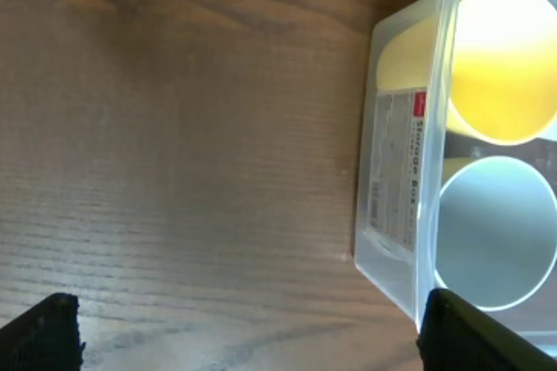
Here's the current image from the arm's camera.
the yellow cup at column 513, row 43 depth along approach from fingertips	17.8 cm
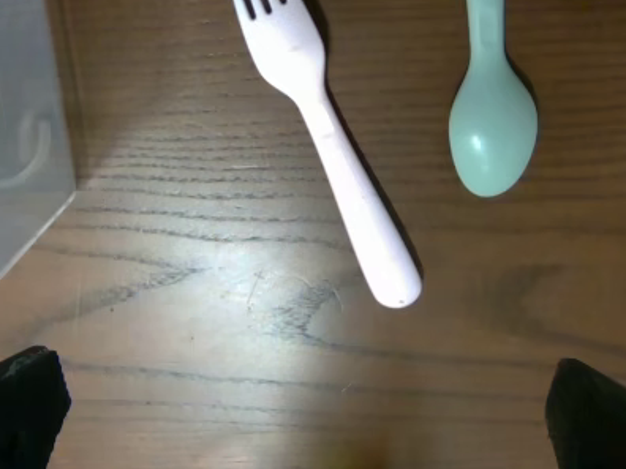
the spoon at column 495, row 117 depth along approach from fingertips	11.8 cm
